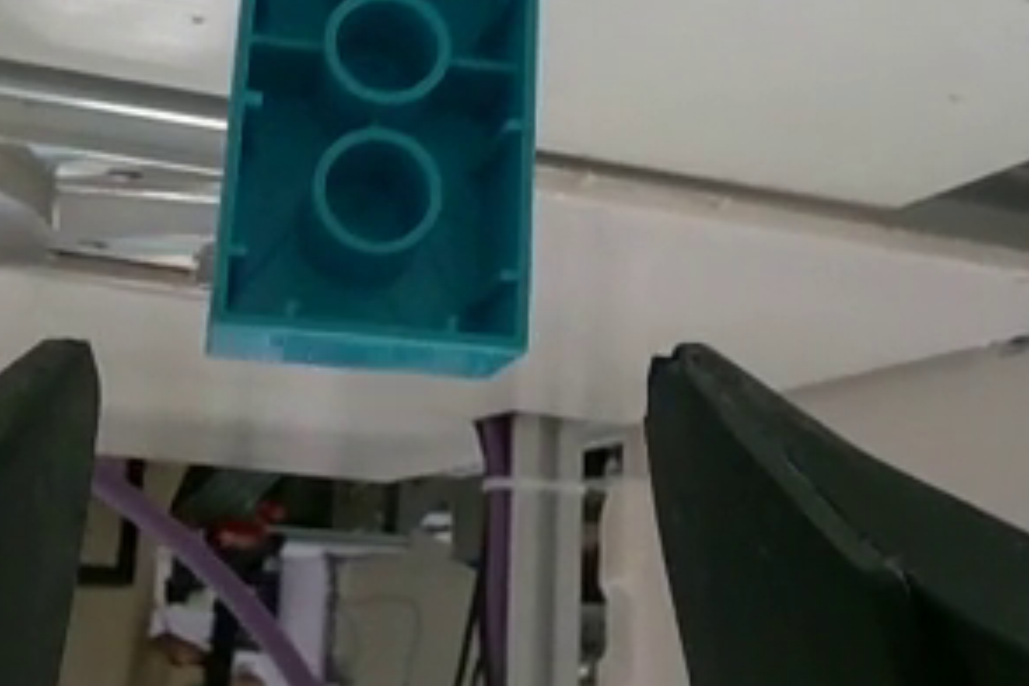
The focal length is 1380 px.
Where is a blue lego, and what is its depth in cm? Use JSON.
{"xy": [386, 33], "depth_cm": 14.7}
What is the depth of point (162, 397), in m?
0.567
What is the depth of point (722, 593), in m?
0.116
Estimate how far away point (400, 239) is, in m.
0.139
